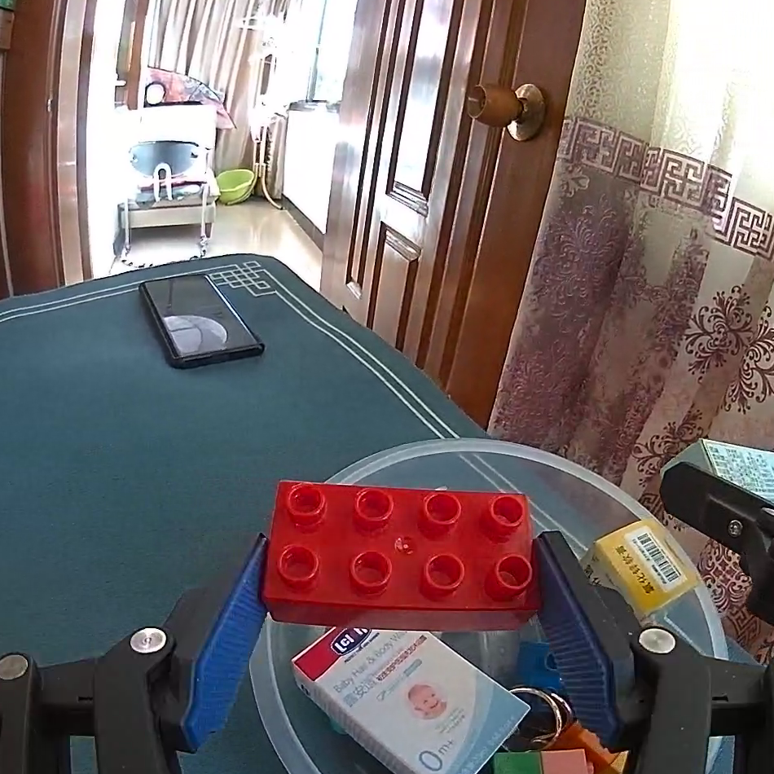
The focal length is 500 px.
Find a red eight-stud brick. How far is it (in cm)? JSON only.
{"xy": [402, 558], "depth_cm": 10.7}
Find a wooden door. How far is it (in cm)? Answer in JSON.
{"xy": [447, 114], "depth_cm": 66.1}
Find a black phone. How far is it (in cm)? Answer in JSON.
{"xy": [199, 322], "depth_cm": 39.6}
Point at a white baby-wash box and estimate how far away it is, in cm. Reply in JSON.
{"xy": [411, 709], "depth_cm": 14.7}
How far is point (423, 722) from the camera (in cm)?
14.4
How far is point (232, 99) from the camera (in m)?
3.711
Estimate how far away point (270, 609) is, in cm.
10.3
